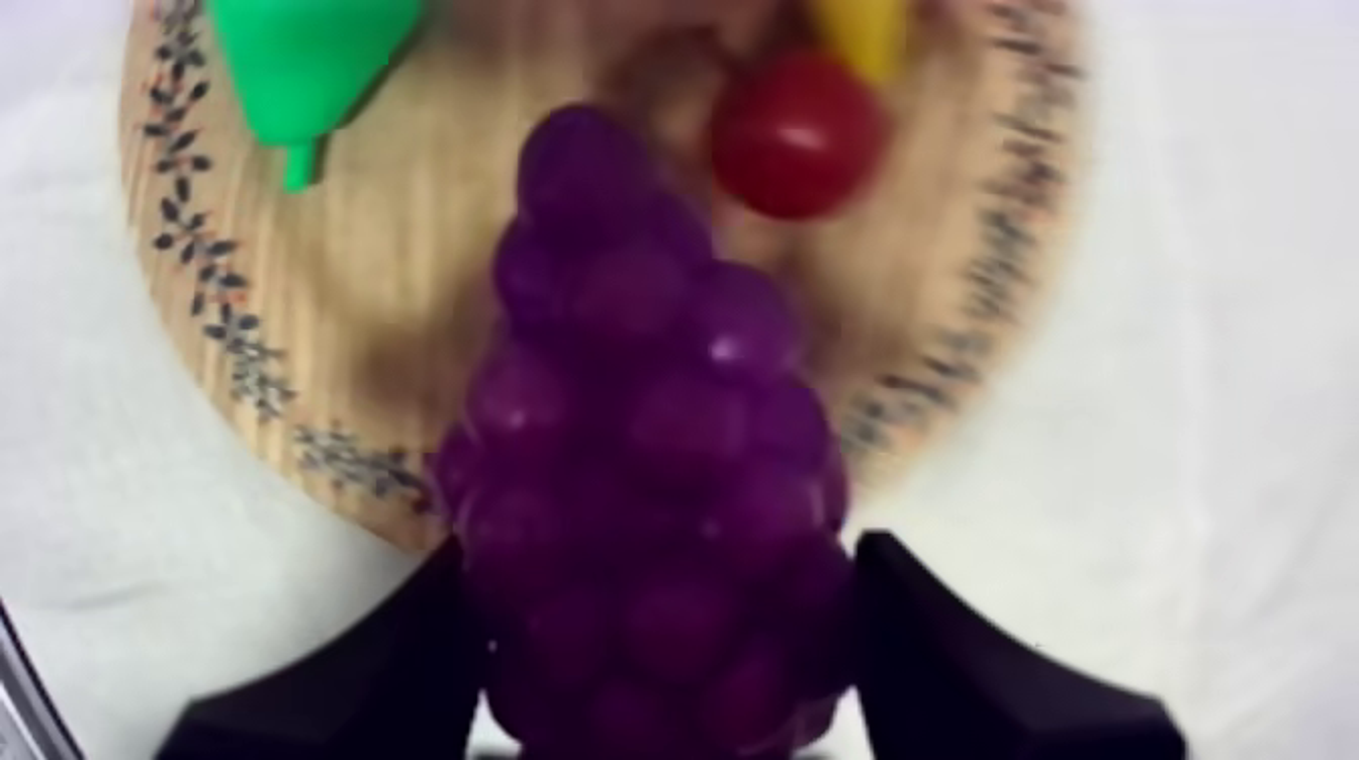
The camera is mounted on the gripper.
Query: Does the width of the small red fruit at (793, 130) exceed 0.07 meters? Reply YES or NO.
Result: NO
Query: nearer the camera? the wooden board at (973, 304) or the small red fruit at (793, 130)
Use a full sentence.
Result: The wooden board at (973, 304) and the small red fruit at (793, 130) differ in depth, and the closer of them is the small red fruit.
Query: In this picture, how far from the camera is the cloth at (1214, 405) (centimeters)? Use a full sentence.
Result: The cloth at (1214, 405) is at a depth of 26.3 centimeters.
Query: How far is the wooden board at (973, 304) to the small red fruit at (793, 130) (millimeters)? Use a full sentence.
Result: The straight-line distance between the wooden board at (973, 304) and the small red fruit at (793, 130) is 86 millimeters.
